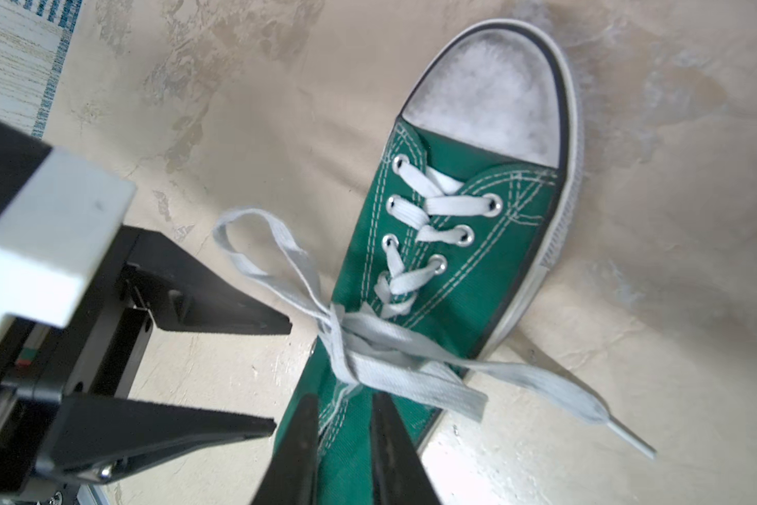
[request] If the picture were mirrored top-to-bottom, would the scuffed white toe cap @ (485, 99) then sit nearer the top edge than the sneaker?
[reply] no
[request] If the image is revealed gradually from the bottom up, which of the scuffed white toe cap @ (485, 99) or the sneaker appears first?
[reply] the sneaker
